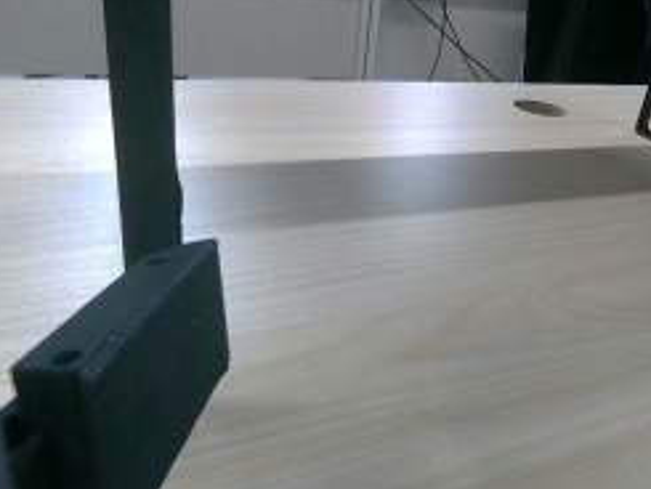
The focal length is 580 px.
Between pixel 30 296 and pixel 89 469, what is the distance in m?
0.19

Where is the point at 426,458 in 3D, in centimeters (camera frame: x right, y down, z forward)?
(3.1, 6.5, 17.5)

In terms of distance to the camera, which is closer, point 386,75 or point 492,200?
point 492,200

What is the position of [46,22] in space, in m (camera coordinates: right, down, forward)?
(-0.621, -0.503, 1.391)

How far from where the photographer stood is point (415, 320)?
0.24 meters

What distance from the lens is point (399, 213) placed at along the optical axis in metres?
0.32

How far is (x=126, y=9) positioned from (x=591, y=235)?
0.28 metres

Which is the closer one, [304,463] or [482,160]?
[304,463]

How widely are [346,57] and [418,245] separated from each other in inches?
55.33

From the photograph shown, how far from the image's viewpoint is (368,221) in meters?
0.31

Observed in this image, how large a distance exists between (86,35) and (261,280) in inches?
54.08

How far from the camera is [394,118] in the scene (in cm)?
48.6

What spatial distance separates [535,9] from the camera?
1.47 m

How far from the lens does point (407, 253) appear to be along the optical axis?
0.933 feet

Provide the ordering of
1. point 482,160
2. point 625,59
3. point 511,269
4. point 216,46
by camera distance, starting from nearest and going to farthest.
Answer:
point 511,269 → point 482,160 → point 625,59 → point 216,46

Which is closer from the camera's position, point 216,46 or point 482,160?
point 482,160

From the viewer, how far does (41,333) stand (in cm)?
21.8

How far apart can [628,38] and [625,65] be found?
0.200 feet

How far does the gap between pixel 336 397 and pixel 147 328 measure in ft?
0.42

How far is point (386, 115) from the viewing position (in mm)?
489

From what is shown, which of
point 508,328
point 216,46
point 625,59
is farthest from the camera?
point 216,46

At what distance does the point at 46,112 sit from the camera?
41.6 cm

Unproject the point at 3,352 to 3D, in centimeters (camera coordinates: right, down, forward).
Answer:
(-10.4, 3.5, 20.9)
